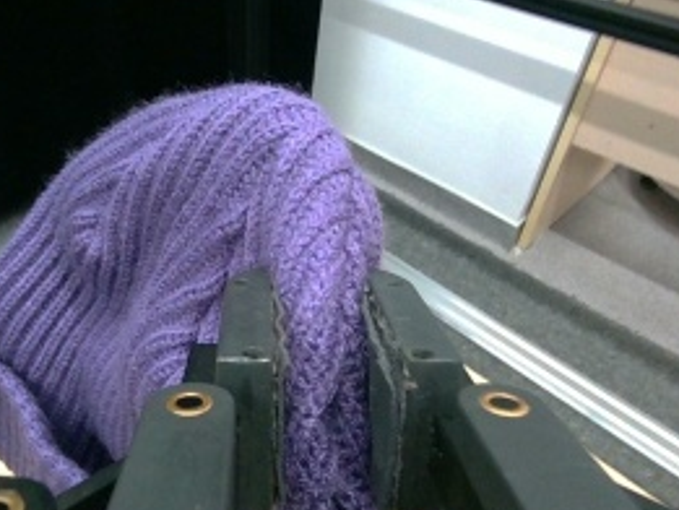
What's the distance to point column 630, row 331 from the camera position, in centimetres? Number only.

134.8

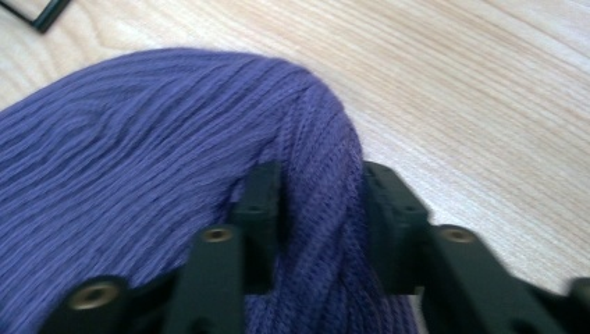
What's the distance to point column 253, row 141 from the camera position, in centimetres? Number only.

9.9

